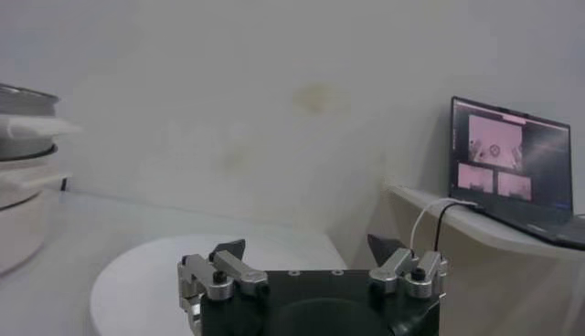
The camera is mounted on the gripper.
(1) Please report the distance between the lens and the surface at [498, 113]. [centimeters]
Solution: 78.5 centimeters
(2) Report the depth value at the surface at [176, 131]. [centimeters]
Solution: 68.0 centimeters
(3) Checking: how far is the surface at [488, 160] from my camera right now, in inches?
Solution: 29.6 inches
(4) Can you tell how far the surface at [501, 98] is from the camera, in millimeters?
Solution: 802 millimeters
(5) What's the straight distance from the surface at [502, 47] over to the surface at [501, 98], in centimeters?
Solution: 12.8 centimeters
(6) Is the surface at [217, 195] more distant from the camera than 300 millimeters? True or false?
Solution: true
